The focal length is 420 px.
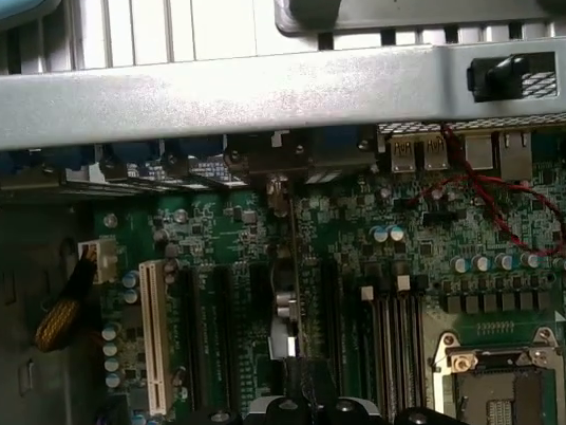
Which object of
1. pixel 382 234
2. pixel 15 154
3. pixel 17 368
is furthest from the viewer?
pixel 382 234

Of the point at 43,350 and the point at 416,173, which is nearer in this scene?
the point at 43,350

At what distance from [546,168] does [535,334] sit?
9.7cm

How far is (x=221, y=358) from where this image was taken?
24.4cm

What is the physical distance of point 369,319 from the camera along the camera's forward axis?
0.222 m

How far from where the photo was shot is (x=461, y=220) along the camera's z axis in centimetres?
24.4

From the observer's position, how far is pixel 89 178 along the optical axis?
0.151 meters

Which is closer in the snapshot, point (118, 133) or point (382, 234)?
point (118, 133)

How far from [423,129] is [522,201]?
0.289ft

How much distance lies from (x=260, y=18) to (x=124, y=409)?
0.812 ft

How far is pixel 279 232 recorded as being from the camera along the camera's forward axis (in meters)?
0.244

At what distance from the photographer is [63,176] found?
5.32 inches

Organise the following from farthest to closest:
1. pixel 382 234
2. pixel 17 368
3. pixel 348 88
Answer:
pixel 382 234
pixel 17 368
pixel 348 88

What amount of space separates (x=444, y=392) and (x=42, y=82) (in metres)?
0.252

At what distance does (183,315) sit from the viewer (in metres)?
0.244

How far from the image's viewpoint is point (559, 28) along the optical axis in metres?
0.260

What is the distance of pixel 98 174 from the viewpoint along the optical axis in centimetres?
15.6

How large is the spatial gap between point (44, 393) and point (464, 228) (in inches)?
9.43

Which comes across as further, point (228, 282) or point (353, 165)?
point (228, 282)

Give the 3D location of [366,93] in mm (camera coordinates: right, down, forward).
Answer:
(18, -26, 92)

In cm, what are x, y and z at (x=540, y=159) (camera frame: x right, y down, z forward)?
(14.9, -3.1, 24.2)

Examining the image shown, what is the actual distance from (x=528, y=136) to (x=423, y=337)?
0.124 m

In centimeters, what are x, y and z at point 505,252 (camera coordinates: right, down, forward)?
(13.0, 2.3, 24.5)
